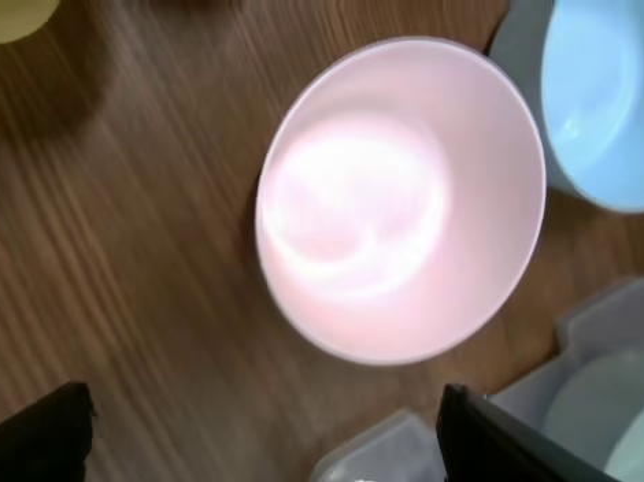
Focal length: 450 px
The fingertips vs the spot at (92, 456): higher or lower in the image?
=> higher
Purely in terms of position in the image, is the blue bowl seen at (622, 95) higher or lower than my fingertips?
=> higher
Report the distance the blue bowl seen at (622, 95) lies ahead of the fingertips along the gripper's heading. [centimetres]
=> 17.5 cm
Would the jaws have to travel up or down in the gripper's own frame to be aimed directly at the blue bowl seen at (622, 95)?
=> up
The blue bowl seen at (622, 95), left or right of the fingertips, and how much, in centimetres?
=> right: 18.8 cm
